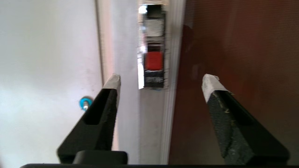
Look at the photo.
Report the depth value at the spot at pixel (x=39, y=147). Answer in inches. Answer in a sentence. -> The spot at pixel (x=39, y=147) lies at roughly 22 in from the camera.
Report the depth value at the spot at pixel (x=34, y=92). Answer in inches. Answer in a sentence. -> The spot at pixel (x=34, y=92) lies at roughly 19 in from the camera.
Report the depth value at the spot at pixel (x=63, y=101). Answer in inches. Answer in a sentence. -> The spot at pixel (x=63, y=101) lies at roughly 19 in from the camera.
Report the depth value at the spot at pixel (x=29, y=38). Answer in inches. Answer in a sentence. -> The spot at pixel (x=29, y=38) lies at roughly 16 in from the camera.
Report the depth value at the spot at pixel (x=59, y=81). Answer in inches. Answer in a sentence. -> The spot at pixel (x=59, y=81) lies at roughly 18 in from the camera.
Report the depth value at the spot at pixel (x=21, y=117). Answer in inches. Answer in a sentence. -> The spot at pixel (x=21, y=117) lies at roughly 20 in from the camera.
